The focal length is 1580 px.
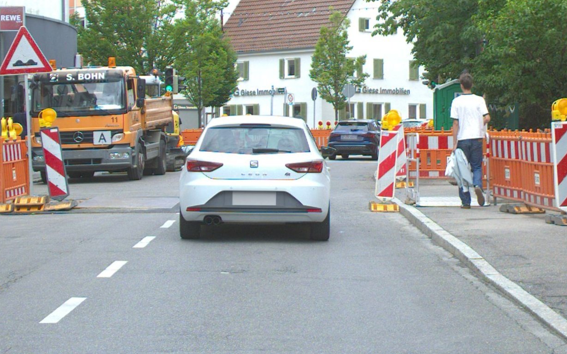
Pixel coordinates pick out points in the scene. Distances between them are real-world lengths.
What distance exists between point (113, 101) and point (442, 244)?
61.7 feet

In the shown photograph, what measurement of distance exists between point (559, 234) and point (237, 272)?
472 centimetres

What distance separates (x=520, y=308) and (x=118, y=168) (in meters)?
23.1

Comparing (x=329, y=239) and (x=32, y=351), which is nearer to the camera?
(x=32, y=351)

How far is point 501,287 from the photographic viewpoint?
45.4ft

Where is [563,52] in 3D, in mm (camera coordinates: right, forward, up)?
(5477, 30835, 2421)

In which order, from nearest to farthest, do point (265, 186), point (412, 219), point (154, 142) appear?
1. point (265, 186)
2. point (412, 219)
3. point (154, 142)

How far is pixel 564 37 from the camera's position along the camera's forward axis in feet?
98.7

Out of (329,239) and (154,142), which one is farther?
(154,142)

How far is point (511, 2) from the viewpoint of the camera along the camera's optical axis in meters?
31.3

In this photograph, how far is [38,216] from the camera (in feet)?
75.2

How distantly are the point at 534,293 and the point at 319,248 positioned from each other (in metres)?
4.69

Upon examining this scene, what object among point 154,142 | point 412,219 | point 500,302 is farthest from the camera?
point 154,142

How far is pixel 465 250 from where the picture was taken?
17.0 m

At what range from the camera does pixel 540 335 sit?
10.9 meters

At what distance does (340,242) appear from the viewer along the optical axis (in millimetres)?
17679

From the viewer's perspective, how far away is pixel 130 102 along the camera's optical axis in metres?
35.7

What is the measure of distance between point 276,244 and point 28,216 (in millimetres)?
6451

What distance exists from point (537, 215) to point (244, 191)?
5.64 m

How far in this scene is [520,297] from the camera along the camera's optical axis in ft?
43.1

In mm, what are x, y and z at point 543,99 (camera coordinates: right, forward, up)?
(5092, 30831, 1521)

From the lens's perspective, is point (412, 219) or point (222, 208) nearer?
point (222, 208)

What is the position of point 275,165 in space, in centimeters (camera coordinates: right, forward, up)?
(-9, 1717, 13)
